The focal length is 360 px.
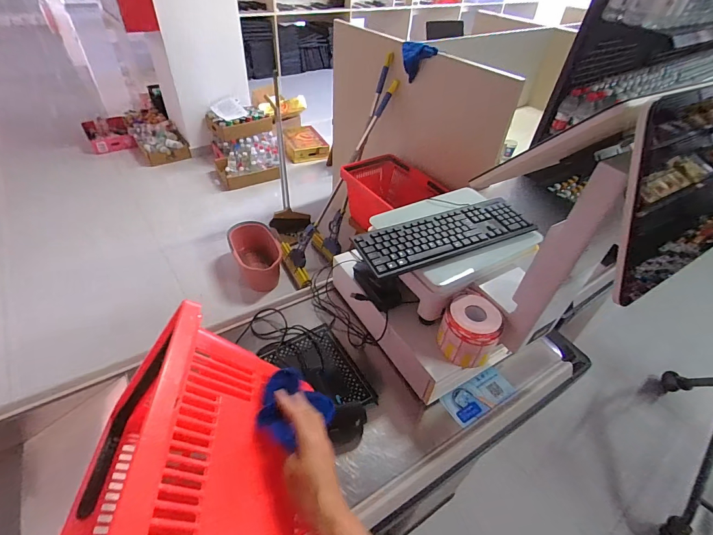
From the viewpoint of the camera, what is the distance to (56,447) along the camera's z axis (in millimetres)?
712

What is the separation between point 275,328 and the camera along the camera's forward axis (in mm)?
879

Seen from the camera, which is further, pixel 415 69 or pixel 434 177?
pixel 434 177

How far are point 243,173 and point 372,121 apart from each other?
1210 millimetres

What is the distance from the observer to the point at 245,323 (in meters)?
0.885

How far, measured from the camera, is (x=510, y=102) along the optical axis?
3.743 ft

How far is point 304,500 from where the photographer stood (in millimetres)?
398

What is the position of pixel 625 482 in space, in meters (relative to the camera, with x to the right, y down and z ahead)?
(0.888, 0.710, 1.199)

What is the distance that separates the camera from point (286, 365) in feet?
2.637

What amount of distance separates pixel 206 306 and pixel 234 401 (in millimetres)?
1708

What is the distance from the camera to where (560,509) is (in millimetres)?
1260

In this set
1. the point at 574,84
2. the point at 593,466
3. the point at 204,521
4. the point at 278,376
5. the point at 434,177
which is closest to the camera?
the point at 204,521

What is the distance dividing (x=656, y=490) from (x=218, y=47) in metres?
2.999

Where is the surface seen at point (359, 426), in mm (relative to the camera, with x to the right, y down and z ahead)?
(6, 309, 702)

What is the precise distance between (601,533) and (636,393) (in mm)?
473

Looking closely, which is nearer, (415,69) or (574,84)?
(574,84)

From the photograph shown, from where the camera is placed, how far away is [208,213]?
104.76 inches

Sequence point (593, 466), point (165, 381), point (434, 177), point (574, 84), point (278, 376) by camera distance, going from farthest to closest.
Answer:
point (434, 177) → point (593, 466) → point (574, 84) → point (278, 376) → point (165, 381)

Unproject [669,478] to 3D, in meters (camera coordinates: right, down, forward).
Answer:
(0.973, 0.656, 1.128)

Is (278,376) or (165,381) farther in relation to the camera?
(278,376)

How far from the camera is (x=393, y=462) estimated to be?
0.690 meters

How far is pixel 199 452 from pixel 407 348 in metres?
0.450

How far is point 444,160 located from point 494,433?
1.129 m
